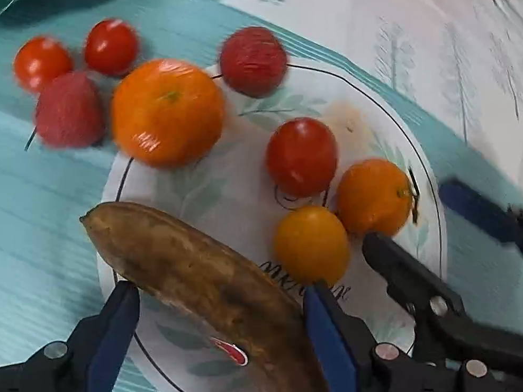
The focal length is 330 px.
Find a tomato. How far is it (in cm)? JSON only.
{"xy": [302, 155], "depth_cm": 13.2}
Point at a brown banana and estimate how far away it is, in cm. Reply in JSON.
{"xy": [179, 265], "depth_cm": 11.0}
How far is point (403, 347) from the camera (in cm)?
15.6
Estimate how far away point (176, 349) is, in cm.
13.2
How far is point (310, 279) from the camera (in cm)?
13.0
